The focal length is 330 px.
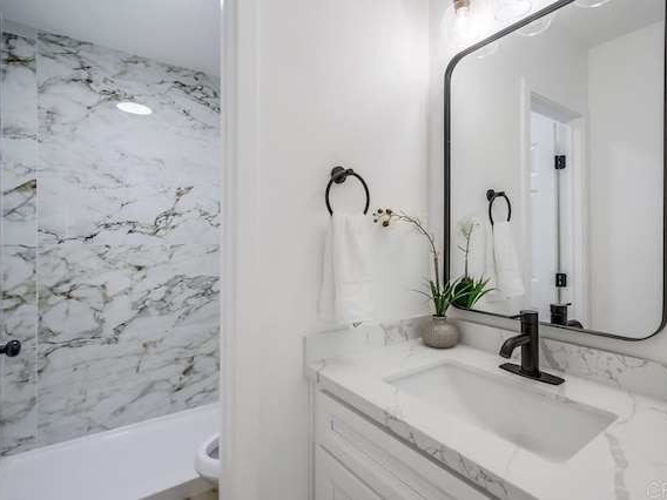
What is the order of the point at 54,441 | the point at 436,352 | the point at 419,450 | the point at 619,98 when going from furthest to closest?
the point at 54,441 > the point at 436,352 > the point at 619,98 > the point at 419,450

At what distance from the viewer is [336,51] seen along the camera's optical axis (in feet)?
3.61

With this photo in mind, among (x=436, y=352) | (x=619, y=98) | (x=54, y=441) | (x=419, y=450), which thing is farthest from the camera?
(x=54, y=441)

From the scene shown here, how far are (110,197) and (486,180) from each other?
2.12 meters

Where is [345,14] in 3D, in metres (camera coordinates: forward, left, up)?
(1.12, -0.04, 0.80)

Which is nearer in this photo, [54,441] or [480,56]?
[480,56]

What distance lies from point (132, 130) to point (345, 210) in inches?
69.8

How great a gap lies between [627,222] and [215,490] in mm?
2058

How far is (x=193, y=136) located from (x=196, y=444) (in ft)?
6.64

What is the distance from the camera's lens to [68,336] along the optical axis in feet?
6.51

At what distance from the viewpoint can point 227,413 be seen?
952 mm

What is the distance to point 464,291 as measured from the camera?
1.23 metres

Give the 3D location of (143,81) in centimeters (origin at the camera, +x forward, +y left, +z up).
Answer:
(218, 122, 109)

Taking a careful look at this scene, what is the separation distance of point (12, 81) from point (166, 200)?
93 centimetres

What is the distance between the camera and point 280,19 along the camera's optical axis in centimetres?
100

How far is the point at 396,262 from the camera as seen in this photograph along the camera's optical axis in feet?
4.09

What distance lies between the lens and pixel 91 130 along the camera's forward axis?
202 centimetres

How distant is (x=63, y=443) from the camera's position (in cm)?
196

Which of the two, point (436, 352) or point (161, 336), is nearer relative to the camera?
point (436, 352)

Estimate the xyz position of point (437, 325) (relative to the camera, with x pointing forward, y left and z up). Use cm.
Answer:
(118, -38, -27)

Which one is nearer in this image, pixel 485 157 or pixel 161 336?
pixel 485 157

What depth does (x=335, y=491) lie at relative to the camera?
2.97ft

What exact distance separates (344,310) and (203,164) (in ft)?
6.08
